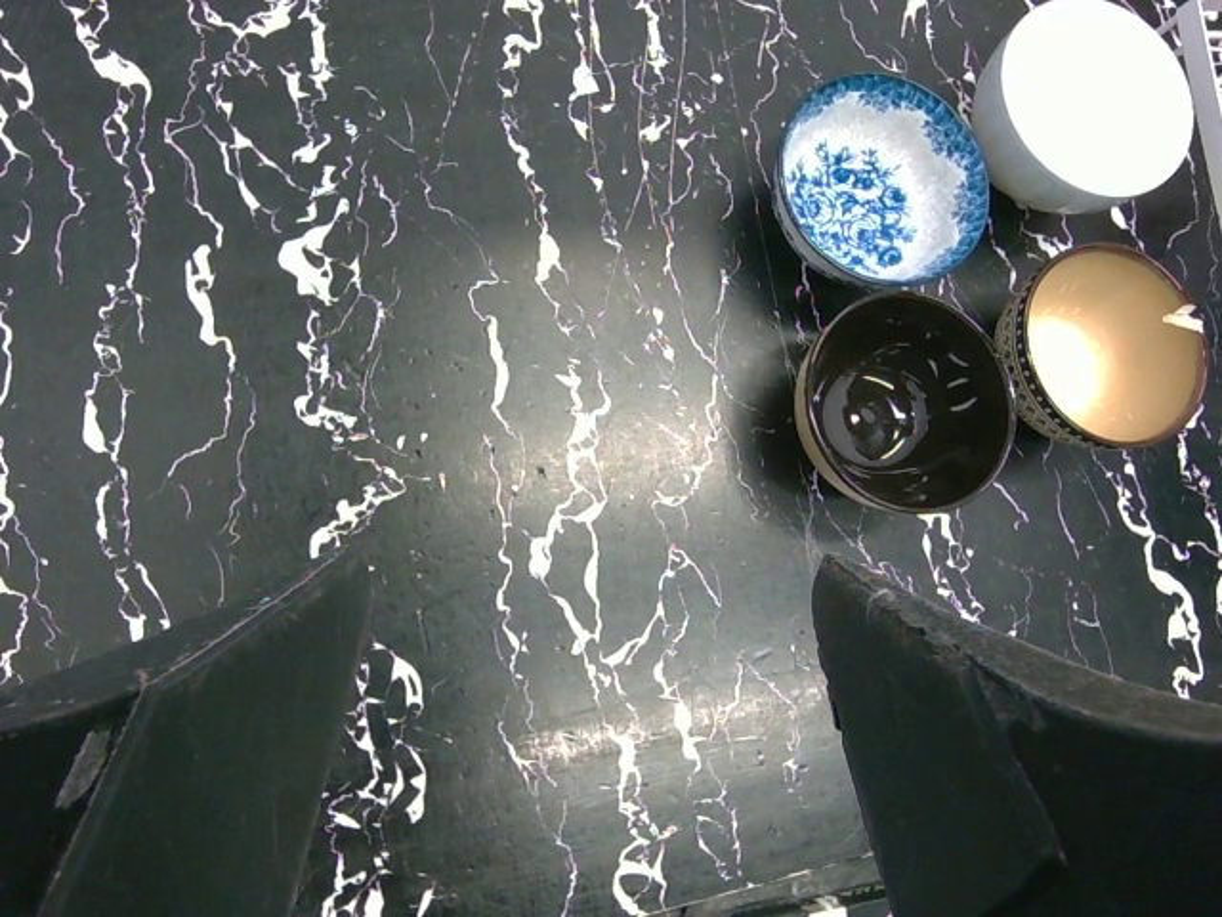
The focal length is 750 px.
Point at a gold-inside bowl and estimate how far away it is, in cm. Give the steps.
Pixel: (1100, 342)
Endpoints: (999, 345), (1205, 345)
Apparent size = 1205 - 999 = 206 px
Actual size: about 11.5 cm
Depth = focal length * actual size / apparent size = 750 * 11.5 / 206 = 41.9 cm
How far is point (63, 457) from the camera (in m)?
0.35
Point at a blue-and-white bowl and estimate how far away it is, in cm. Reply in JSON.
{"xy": [881, 195], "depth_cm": 43.0}
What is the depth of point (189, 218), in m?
0.38
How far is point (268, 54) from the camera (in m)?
0.40
